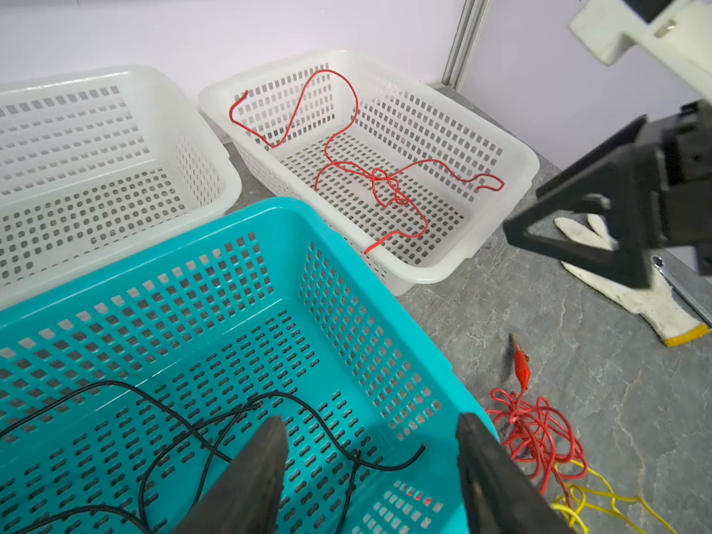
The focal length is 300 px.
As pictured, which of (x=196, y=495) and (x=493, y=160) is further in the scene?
(x=493, y=160)

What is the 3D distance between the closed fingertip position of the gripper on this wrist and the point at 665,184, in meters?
0.168

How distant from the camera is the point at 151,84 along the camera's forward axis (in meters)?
0.368

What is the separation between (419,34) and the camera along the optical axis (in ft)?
1.922

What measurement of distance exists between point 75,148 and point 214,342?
0.293 metres

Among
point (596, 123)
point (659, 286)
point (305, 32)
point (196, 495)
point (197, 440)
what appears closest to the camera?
point (196, 495)

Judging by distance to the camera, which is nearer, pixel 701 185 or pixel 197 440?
pixel 701 185

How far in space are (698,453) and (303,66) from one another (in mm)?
625

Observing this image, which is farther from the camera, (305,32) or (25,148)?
(305,32)

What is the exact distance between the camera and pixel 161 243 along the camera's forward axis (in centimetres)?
23.4

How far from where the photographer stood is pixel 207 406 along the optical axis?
10.68 inches

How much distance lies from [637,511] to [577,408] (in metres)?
0.082

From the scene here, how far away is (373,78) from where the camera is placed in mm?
455

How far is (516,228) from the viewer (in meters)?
0.193

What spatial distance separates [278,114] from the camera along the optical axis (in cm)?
43.2

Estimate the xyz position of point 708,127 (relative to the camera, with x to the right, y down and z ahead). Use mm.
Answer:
(151, -56, 122)

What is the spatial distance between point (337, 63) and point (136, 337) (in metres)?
0.433

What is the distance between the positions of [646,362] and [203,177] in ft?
1.774

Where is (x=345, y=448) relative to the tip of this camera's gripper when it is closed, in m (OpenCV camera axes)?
(-0.011, 0.098, 0.169)

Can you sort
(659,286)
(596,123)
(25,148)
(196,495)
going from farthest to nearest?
(596,123), (659,286), (25,148), (196,495)

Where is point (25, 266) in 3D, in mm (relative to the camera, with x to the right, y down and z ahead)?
(-343, -1, 324)

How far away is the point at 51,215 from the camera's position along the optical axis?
1.201ft

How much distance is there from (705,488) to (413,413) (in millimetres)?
304

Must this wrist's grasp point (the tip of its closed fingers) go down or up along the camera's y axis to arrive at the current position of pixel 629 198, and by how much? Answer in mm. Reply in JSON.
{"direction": "up", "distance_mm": 80}

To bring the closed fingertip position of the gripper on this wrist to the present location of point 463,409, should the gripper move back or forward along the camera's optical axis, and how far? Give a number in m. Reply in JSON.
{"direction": "forward", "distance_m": 0.097}

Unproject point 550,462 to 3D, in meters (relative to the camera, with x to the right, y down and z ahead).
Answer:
(0.168, 0.157, 0.255)

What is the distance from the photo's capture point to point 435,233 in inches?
16.00
